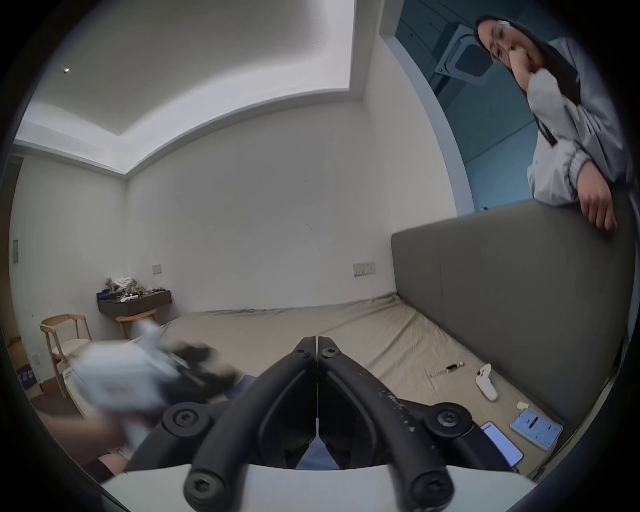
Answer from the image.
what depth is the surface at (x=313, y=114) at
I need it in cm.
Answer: It's 146.9 cm away.
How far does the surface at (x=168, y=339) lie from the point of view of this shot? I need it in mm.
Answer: Close to 929 mm.
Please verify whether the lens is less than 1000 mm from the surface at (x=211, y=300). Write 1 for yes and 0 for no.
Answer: 0
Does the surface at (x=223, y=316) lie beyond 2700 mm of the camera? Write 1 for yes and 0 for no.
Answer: 0
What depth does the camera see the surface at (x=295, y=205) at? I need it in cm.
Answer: Looks like 151.1 cm.
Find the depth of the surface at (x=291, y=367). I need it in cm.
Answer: 7.5 cm.
